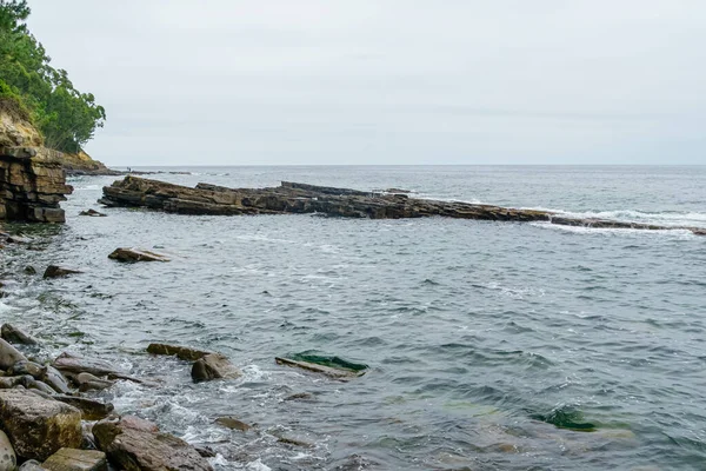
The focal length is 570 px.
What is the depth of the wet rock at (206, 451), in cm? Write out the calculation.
Edges: (196, 451), (216, 453)
True size ≈ 34.0 cm
Size in pixels = √((216 − 196)² + (453 − 451)²) = 20 px
Depth = focal length × true size / size in pixels = 570 × 34.0 / 20 = 969.0 cm
